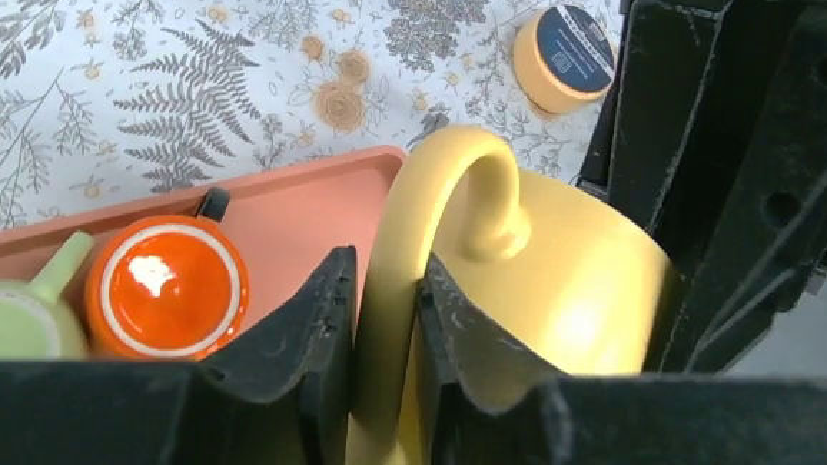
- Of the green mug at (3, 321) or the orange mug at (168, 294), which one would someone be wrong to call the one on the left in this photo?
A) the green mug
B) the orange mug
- B
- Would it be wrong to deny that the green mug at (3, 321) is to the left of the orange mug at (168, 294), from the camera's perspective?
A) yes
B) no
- A
